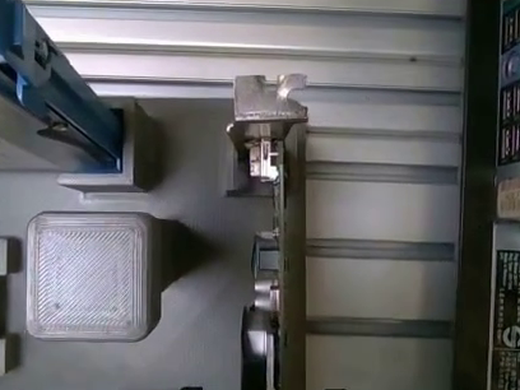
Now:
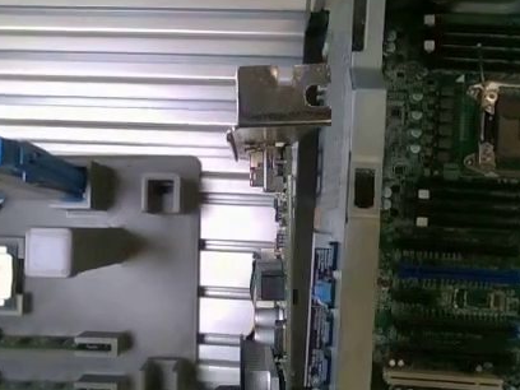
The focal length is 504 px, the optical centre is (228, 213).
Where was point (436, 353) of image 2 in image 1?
out of view
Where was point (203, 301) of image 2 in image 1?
[310, 341]
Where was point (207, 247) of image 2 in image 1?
[318, 252]
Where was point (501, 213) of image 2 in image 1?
out of view
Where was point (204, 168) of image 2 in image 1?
[314, 122]
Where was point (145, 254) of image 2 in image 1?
[217, 265]
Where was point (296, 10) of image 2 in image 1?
out of view
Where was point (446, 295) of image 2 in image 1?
out of view
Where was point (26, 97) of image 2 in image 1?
hidden
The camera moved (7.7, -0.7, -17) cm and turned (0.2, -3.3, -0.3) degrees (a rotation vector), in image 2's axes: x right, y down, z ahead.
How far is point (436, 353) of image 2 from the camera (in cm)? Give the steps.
In image 1: out of view, so can't triangulate
Depth by eye ≈ 38.3 cm
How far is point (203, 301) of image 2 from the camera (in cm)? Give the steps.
In image 1: (310, 341)
Lens distortion: small
Corrected for the turn = (310, 341) rotated by (-0.2, 3.3, 0.3) degrees = (340, 345)
Shift in x = 340 - 203 = 137 px
Pixels from centre = 340 - 228 = 112 px
Depth = (focal length * move right - pixels from centre * move ahead) / shift = (504 * 7.7 - 112 * (-17)) / 137 = (3880.8 - (-1904)) / 137 = 5784.8 / 137 = 42.2 cm
